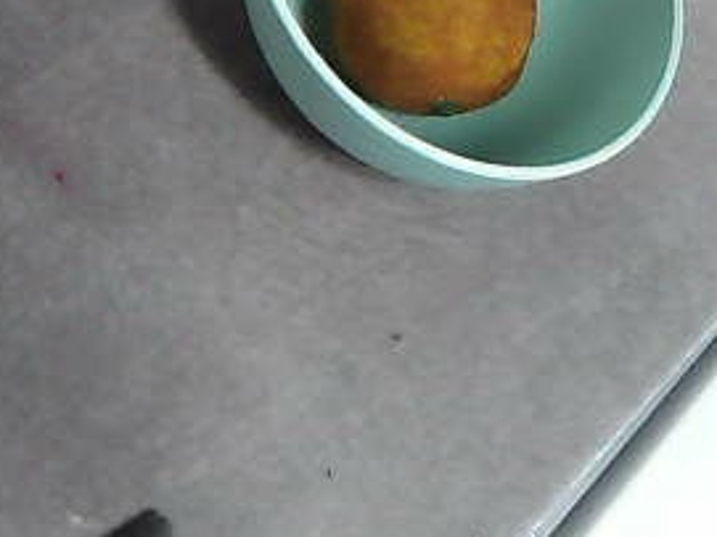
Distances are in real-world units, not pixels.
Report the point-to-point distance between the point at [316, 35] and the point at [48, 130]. Roughly 76 millimeters.
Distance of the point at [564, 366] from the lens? Roughly 337 millimeters.
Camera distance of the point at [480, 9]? Roughly 304 millimeters.
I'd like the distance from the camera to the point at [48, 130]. Roughly 301 millimeters.
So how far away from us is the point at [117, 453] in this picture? Roughly 287 millimeters.
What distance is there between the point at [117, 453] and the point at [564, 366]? Roughly 124 millimeters.
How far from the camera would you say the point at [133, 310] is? Roughly 297 millimeters.
